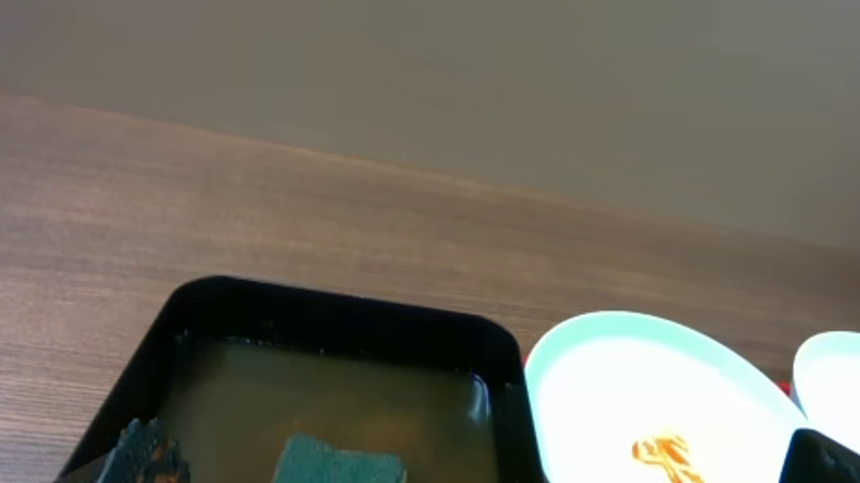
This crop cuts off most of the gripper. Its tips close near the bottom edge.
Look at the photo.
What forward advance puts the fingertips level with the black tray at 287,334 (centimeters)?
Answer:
21.1 centimeters
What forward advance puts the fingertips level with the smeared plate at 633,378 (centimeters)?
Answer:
23.1 centimeters
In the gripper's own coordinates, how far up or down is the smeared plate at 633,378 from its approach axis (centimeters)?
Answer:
Down 16.3 centimeters
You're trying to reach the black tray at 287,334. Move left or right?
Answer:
Left
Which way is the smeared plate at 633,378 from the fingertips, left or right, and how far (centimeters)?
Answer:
Right 9.2 centimeters
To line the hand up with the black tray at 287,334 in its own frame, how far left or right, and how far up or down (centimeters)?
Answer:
Left 11.1 centimeters, down 11.8 centimeters
